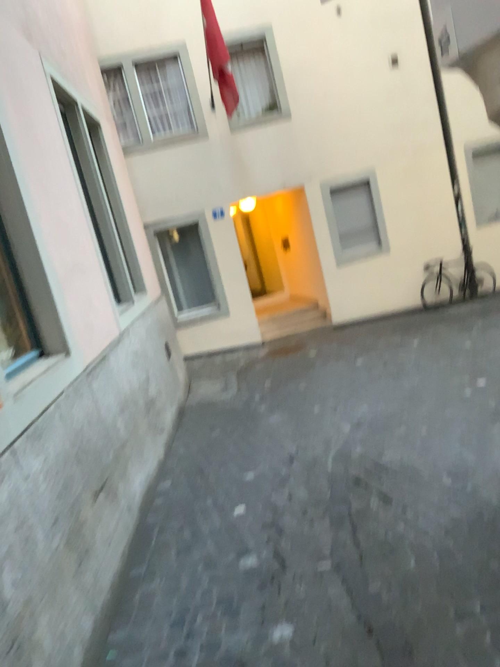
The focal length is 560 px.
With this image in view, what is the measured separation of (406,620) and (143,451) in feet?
8.93

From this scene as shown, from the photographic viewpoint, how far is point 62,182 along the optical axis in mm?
4152

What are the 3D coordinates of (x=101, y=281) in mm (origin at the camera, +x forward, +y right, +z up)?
(4758, -1258, 383)

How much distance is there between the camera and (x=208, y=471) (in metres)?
4.80

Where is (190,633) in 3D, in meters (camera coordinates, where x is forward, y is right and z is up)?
(2.55, -0.27, -1.41)

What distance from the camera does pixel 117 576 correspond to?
10.2 feet

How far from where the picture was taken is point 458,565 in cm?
263

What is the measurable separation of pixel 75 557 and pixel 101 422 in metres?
1.11

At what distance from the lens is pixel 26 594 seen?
206 cm

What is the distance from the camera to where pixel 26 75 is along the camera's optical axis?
3.58 meters

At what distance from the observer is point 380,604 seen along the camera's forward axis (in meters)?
2.47

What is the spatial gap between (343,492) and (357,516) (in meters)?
0.41

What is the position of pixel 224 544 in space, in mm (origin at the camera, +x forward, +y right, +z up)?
(3398, -151, -1332)

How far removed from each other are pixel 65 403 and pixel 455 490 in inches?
93.7

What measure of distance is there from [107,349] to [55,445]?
153 centimetres

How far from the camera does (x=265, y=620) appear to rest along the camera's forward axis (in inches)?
100

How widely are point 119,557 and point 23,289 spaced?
5.43ft

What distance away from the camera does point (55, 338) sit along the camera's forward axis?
127 inches
